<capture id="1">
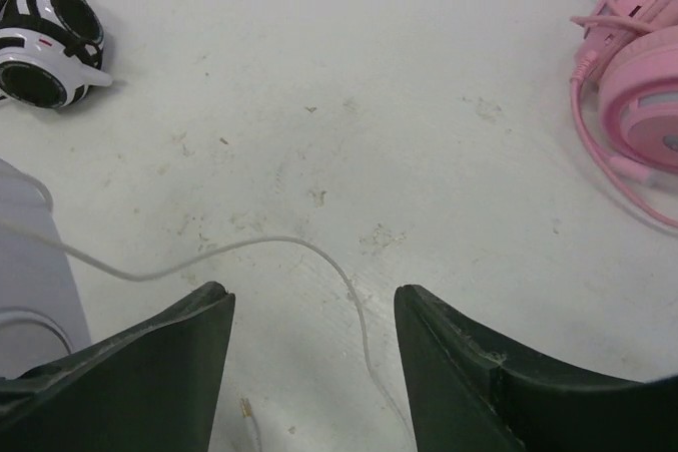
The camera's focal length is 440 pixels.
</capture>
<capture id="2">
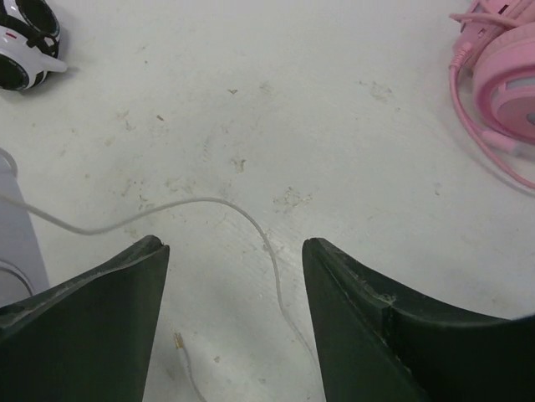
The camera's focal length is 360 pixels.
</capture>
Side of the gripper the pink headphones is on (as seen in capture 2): right
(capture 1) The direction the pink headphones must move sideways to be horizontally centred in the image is left.
